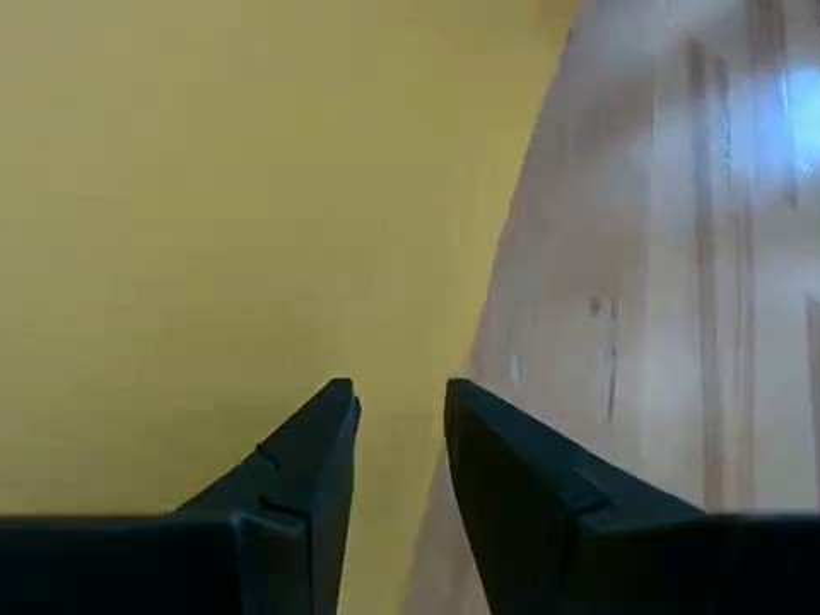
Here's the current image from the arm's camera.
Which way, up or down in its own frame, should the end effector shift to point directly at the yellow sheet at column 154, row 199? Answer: up
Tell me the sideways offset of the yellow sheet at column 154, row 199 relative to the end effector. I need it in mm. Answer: left: 51 millimetres
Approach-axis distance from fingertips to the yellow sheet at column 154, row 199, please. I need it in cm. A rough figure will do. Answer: roughly 2 centimetres
